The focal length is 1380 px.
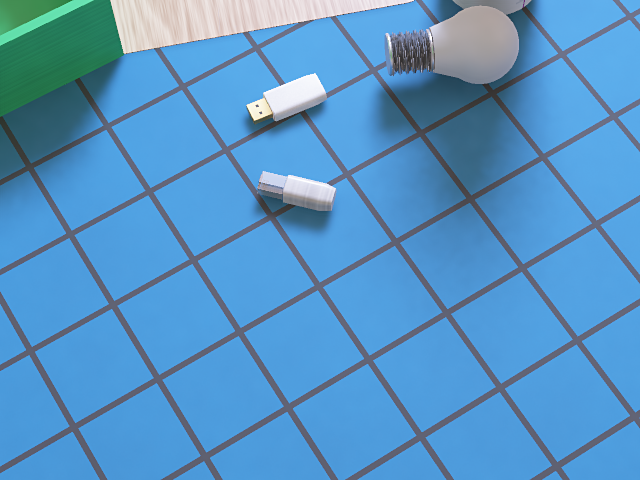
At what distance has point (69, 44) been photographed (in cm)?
79.3

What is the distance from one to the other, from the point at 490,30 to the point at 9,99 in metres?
0.281

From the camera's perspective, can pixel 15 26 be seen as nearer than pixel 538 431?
No

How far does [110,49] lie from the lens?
81.8 cm

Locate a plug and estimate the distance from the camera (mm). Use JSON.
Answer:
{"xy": [288, 99], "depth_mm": 806}

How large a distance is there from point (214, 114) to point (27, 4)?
0.457ft

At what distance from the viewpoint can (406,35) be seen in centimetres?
80.3

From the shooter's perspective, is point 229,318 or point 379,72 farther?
point 379,72

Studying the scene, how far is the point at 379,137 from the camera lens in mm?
806

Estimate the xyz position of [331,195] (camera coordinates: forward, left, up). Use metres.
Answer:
(0.777, -0.006, 0.025)

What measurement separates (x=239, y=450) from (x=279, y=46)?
252mm

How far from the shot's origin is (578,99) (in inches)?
32.11

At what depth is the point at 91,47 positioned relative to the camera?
0.807m

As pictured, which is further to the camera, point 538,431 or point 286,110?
point 286,110

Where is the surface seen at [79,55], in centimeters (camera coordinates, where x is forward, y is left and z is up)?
(80.7, 14.1, 10.8)

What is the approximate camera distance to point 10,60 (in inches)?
30.51

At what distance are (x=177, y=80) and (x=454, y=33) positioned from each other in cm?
16.7

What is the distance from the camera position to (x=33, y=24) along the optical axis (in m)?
0.765
